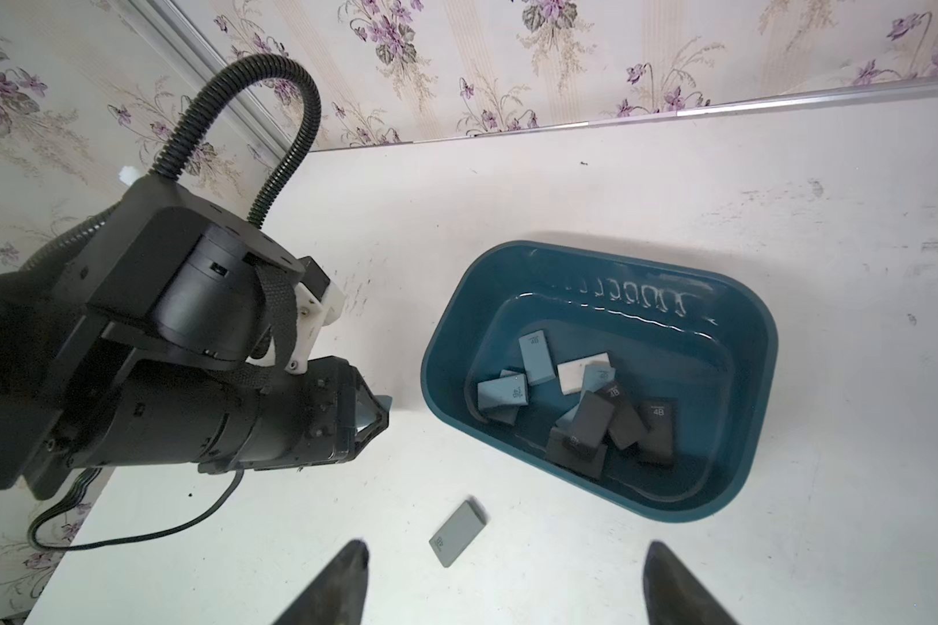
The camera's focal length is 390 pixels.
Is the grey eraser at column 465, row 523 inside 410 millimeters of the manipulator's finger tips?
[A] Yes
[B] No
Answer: A
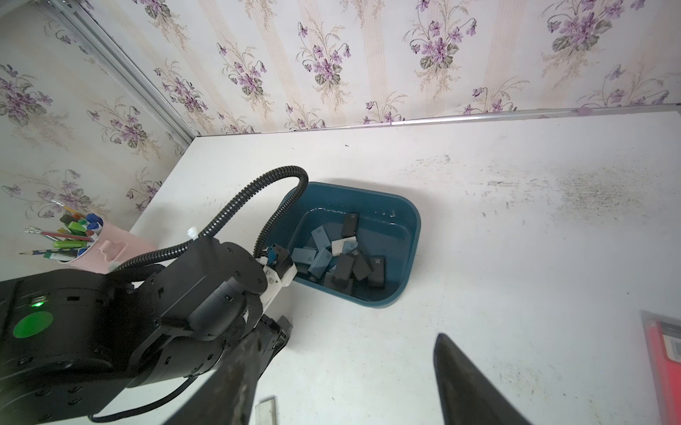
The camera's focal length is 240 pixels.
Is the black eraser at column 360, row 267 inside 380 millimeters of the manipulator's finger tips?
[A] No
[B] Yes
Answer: B
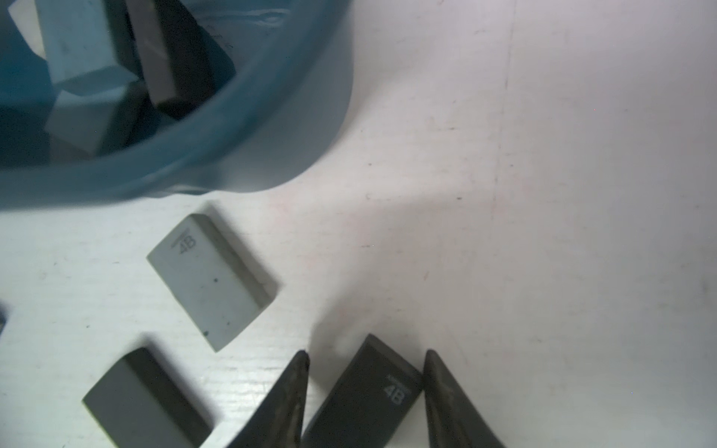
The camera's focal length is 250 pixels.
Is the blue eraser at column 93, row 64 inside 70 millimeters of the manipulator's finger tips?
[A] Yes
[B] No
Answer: B
